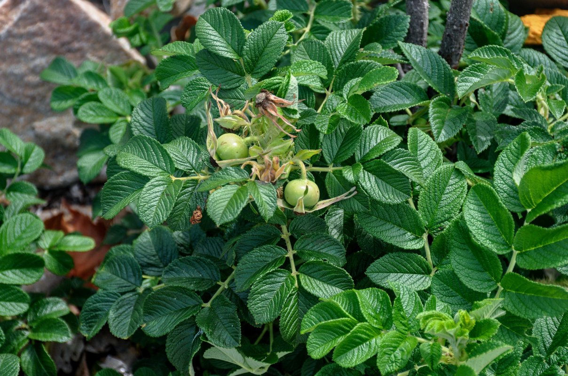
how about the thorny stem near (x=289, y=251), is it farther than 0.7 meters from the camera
no

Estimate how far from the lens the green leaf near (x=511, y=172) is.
Close to 0.370 meters.

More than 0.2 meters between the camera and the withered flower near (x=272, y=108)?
yes

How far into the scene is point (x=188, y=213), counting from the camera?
Approximately 0.398 meters.

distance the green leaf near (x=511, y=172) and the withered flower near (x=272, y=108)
Looks like 0.148 meters.

